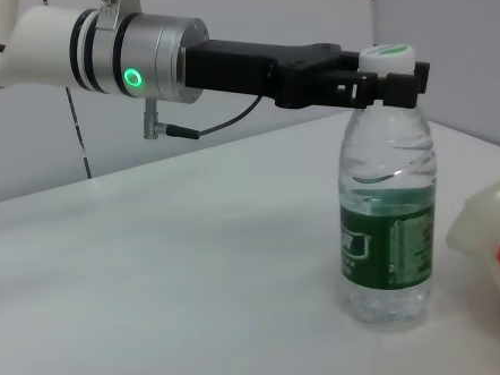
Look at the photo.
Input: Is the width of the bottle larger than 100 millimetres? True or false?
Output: False.
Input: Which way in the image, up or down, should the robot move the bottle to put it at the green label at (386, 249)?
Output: Down.
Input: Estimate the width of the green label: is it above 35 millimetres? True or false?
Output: True.
